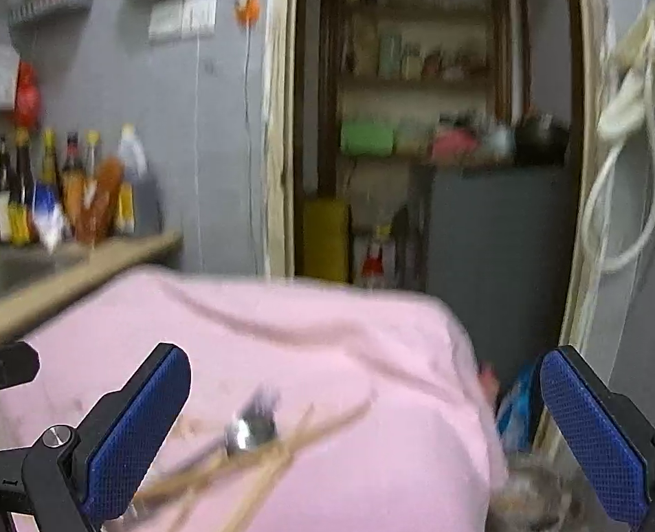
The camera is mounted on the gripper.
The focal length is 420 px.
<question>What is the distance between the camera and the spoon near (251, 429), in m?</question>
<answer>0.30 metres</answer>
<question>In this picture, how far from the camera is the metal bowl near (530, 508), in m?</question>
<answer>0.86 metres</answer>
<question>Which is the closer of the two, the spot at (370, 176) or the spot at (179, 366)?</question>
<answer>The spot at (179, 366)</answer>
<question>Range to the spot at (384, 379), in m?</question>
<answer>0.38 metres</answer>
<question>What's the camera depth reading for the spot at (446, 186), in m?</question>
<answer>1.17 metres</answer>
